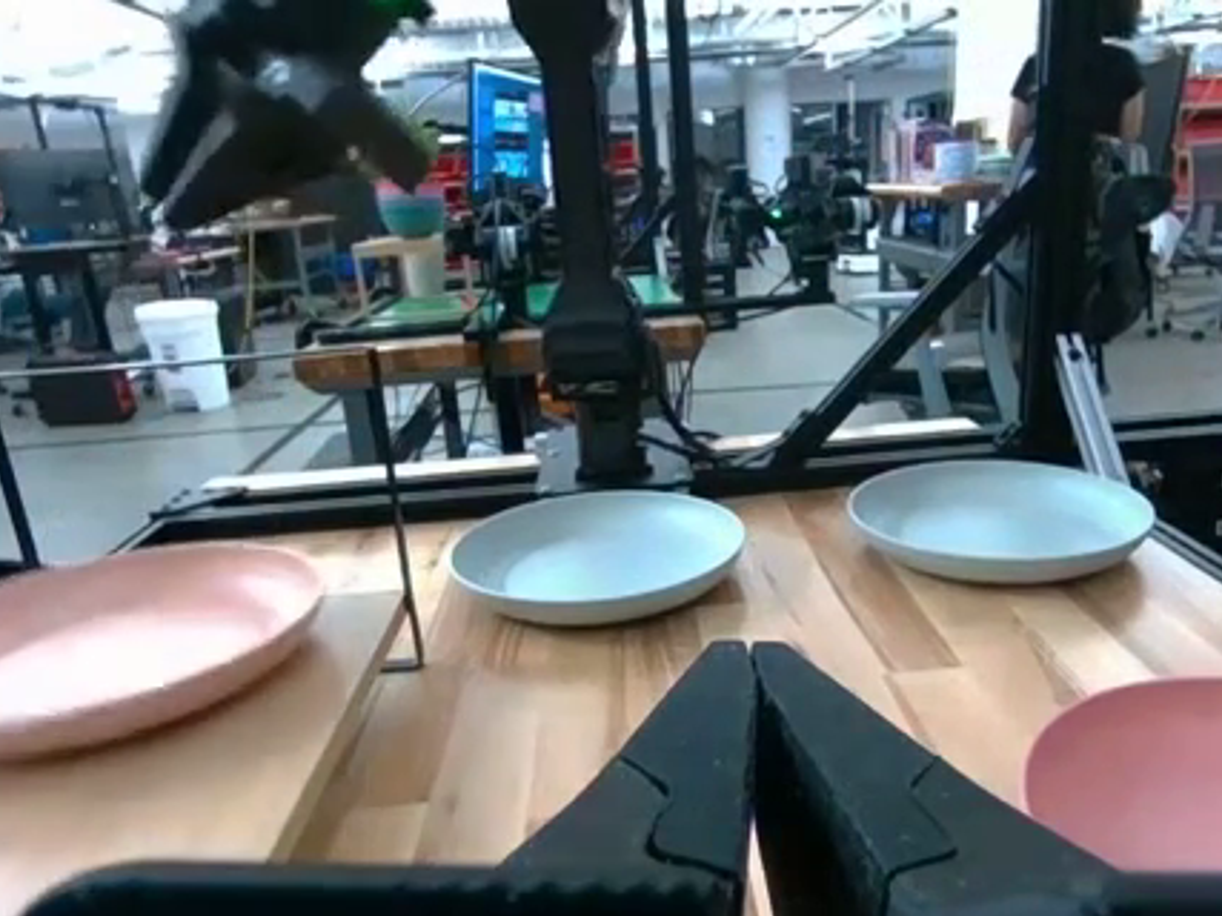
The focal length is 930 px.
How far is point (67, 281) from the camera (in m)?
4.69
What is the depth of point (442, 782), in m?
0.41
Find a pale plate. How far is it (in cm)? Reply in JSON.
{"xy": [974, 519], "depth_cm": 65.0}
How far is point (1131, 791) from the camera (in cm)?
37.2
